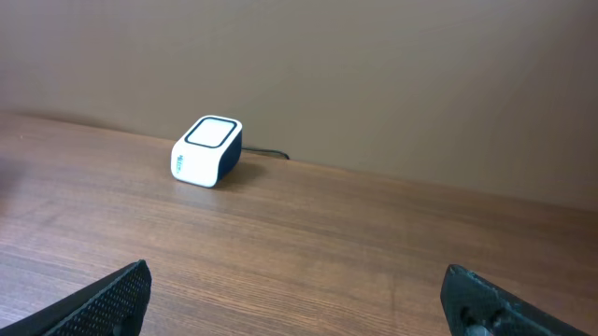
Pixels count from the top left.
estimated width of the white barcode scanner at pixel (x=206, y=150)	4 in.
